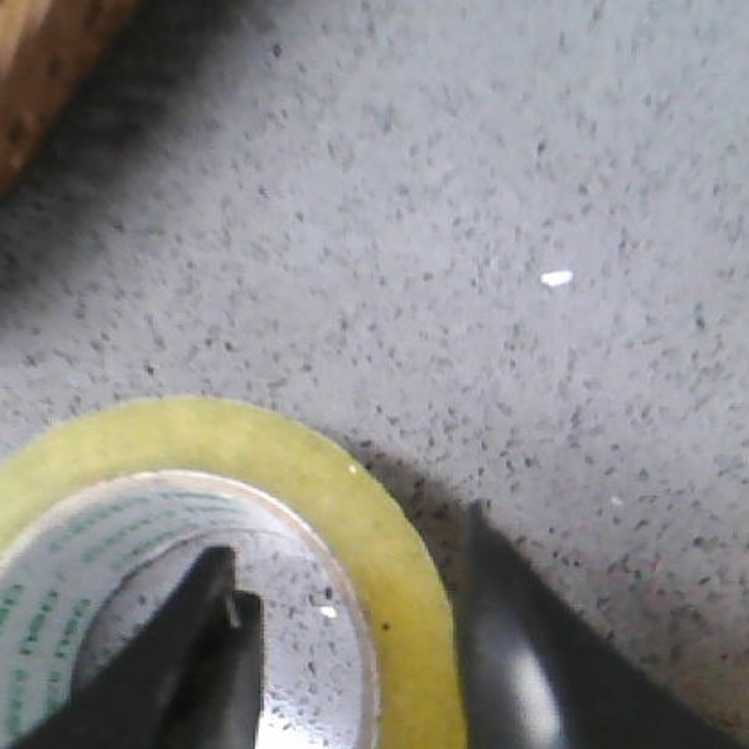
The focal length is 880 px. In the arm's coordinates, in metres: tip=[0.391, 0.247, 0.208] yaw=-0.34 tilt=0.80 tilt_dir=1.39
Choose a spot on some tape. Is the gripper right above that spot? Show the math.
Tape: at (75, 537)
Going straight down, the gripper lands at: (396, 641)
Offset right in the image ≈ -0.065 m
Offset up in the image ≈ 0.024 m
Image right, in the arm's axes = (cos(yaw), sin(yaw)) = (cos(-0.34), sin(-0.34)) = (0.943, -0.333)
Image up, in the arm's axes = (-sin(yaw), cos(yaw)) = (0.333, 0.943)
Move = offset right × image right + offset up × image up = -0.065 × (0.943, -0.333) + 0.024 × (0.333, 0.943) = (-0.053, 0.044) m
Target = tip + move = (0.391, 0.247) + (-0.053, 0.044) = (0.338, 0.291) m
Length of the move = √((-0.053)² + 0.044²) = 0.069 m
Lined up (within 0.02 m)? 0.069 ≥ 0.02, so no
